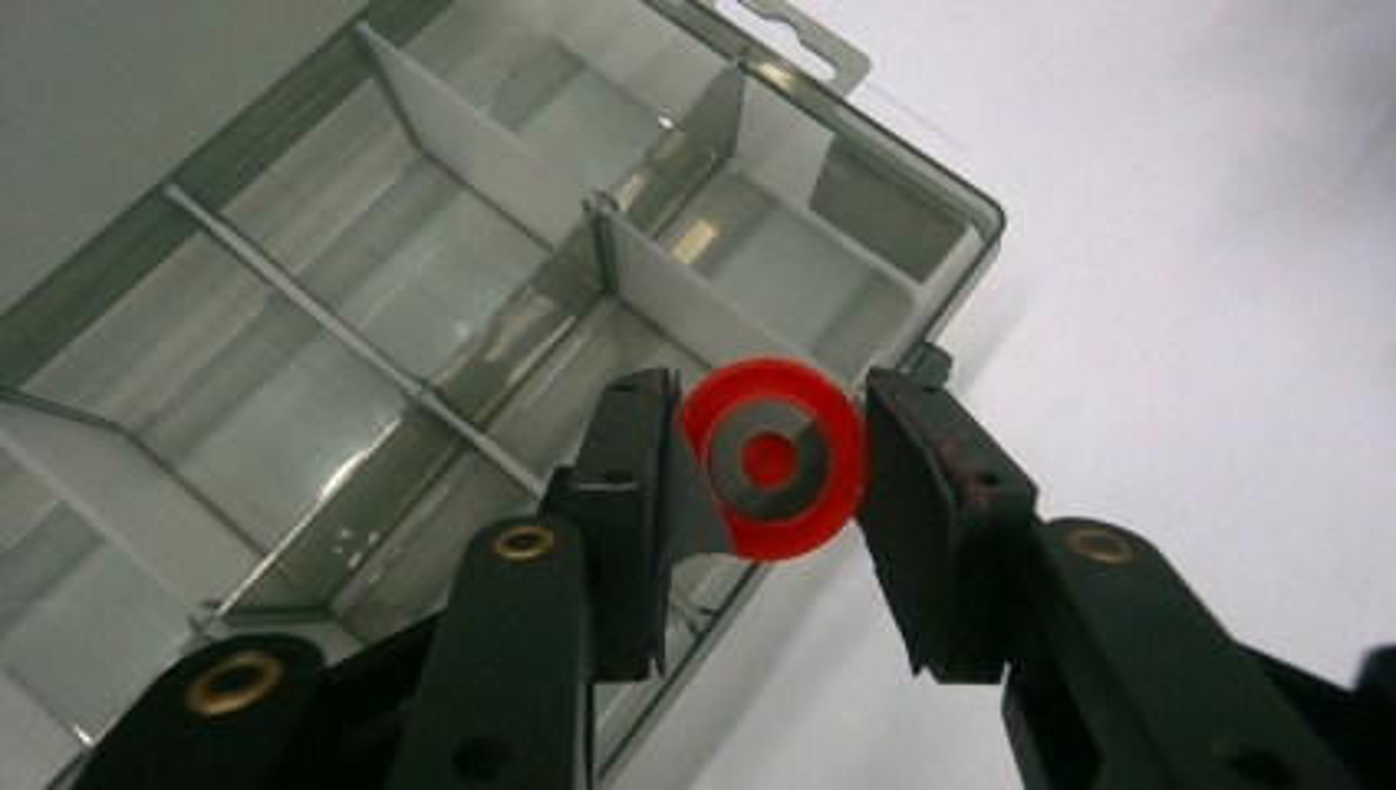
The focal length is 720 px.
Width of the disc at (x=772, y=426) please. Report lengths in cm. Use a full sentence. Edge to edge, the disc at (x=772, y=426) spans 1.9 cm.
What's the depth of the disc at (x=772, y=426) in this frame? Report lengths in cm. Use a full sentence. From the lens, the disc at (x=772, y=426) is about 8.8 cm away.
